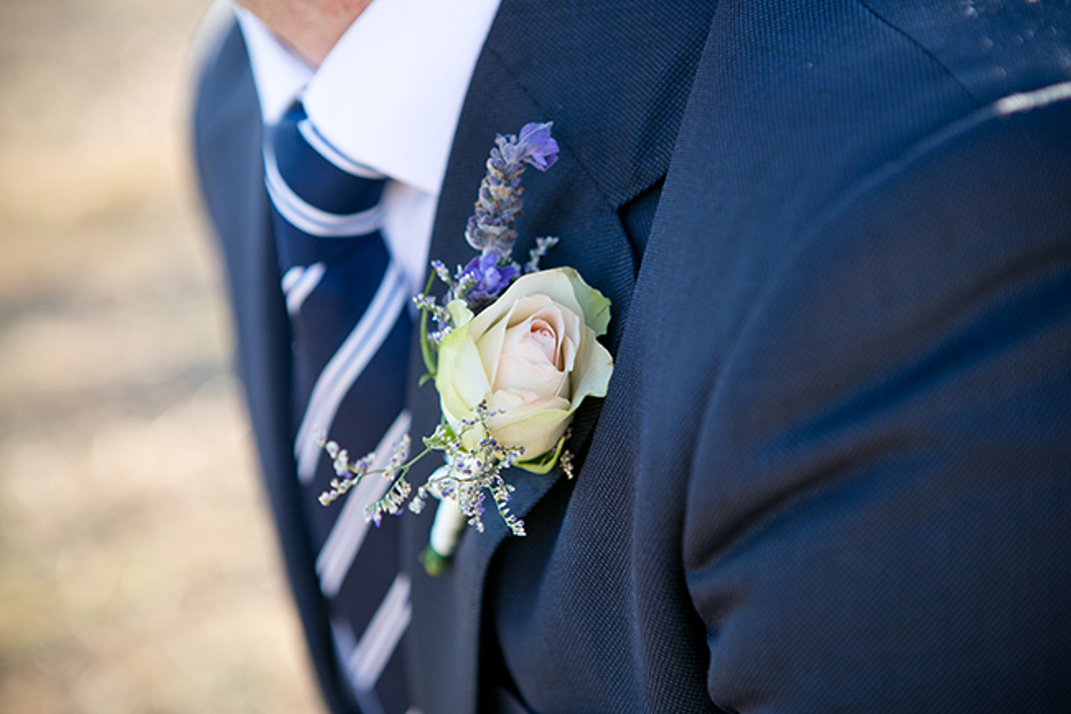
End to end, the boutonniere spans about 12 cm.
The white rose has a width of 5 cm.
